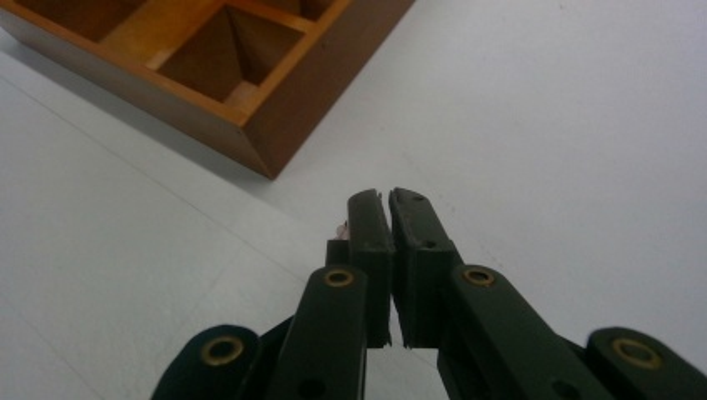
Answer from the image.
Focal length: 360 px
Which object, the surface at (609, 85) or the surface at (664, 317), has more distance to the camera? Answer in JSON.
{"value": "surface at (609, 85)"}

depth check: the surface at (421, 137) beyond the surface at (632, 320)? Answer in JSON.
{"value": true}

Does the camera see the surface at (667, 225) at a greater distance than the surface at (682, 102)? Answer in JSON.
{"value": false}

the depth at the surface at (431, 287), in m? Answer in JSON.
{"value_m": 0.08}

